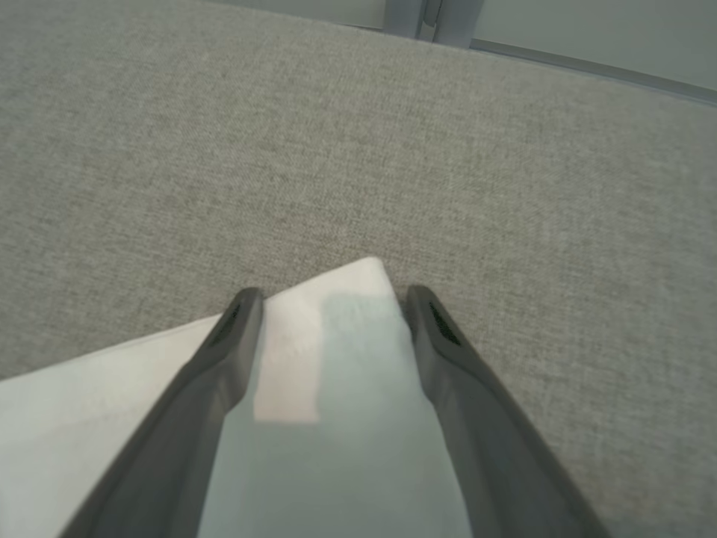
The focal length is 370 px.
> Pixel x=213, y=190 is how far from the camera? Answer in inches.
About 5 in
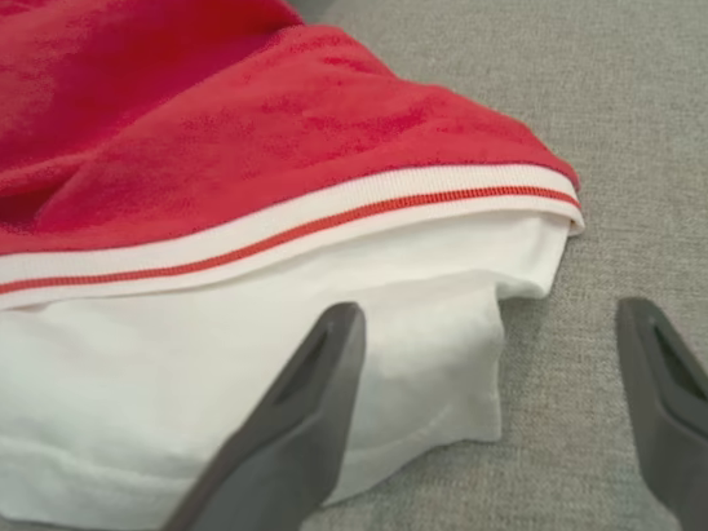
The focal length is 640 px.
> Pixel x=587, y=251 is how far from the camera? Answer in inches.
About 6 in
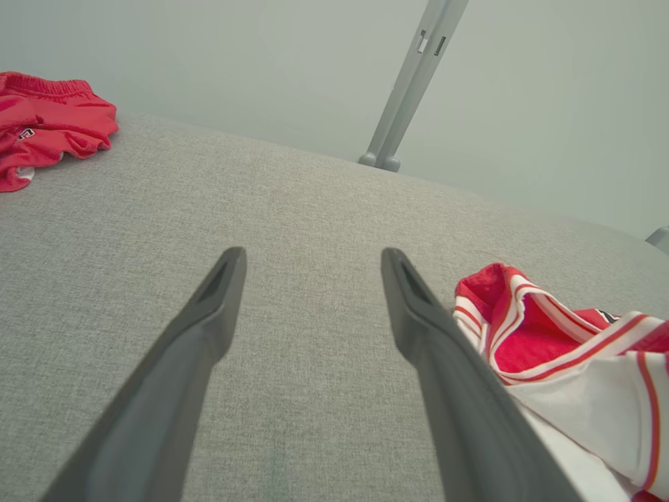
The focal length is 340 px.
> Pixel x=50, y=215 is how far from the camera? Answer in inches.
About 9 in
